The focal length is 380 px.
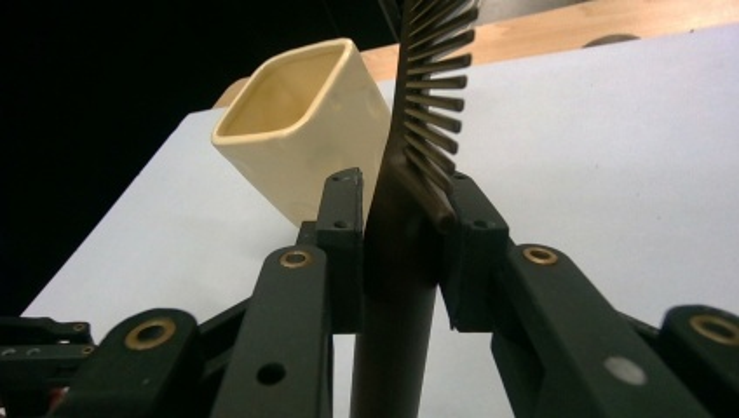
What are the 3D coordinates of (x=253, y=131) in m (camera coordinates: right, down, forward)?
(-0.077, -0.052, 0.252)

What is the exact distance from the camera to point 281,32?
1.373 m

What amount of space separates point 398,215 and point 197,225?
354 mm

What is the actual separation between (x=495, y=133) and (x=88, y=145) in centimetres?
107.5

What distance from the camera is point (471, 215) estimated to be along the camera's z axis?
8.0 centimetres

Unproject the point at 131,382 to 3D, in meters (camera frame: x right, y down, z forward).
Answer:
(-0.031, 0.023, 0.049)

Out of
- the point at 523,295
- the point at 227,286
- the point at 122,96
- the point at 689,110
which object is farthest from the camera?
the point at 122,96

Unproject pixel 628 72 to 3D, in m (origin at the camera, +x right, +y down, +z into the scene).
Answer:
(0.180, -0.095, 0.261)

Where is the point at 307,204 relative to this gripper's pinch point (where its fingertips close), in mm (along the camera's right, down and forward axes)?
(-47, -9, 124)

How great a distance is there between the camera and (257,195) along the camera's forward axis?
1.222 feet

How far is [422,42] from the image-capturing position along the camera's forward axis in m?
0.085

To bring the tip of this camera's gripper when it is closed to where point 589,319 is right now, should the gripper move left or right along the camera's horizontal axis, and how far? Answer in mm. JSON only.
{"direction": "right", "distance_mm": 25}

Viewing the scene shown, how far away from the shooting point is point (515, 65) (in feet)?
1.051

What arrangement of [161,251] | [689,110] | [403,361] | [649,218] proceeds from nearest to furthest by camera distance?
[403,361], [649,218], [689,110], [161,251]

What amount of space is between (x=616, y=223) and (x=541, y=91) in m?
0.129

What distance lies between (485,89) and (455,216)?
0.271 metres

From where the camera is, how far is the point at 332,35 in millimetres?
1342

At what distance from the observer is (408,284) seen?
89 millimetres

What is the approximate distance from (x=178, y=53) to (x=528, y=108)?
48.61 inches

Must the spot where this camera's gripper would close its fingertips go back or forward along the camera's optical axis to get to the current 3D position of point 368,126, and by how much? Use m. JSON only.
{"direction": "forward", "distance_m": 0.112}

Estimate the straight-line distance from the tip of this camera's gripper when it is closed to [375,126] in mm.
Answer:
131

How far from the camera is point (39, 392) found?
191mm

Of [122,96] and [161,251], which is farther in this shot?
[122,96]

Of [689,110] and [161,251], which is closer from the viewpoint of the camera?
[689,110]

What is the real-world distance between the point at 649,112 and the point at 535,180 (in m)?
0.081

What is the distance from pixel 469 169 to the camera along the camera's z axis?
0.273 meters

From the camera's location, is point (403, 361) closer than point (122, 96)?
Yes
